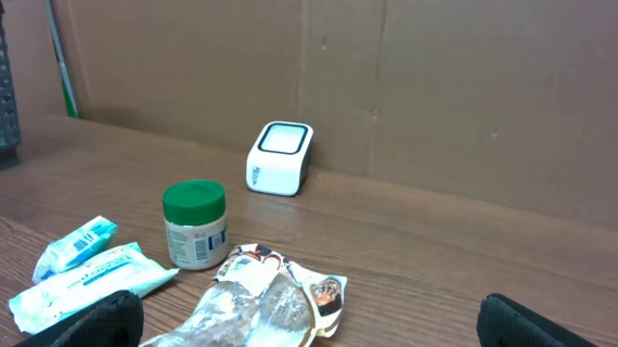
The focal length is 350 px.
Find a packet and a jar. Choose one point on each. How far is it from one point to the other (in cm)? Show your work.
Packet: at (118, 269), depth ≈ 34.5 cm
Jar: at (193, 198), depth ≈ 36.9 cm
Difference across the image ≈ 9.6 cm
Depth difference = 36.9 - 34.5 = 2.4 cm
Straight-line distance = sqrt(difference across the image^2 + depth difference^2) = sqrt(9.6^2 + 2.4^2) = 9.9 cm
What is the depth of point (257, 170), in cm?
55.9
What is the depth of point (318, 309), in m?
0.315
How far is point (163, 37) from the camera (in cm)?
74.4
